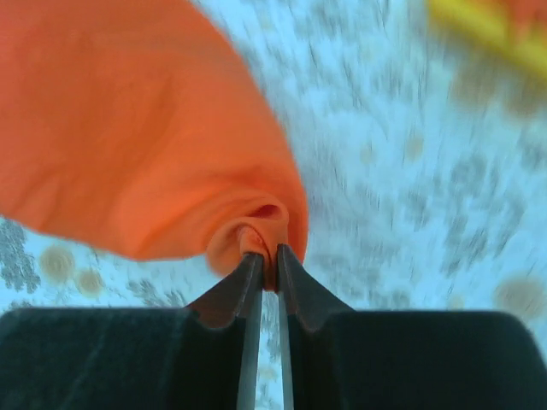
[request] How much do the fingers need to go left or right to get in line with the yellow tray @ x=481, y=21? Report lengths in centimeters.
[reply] right by 14.2 cm
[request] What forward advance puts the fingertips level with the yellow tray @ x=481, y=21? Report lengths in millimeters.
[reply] 162 mm
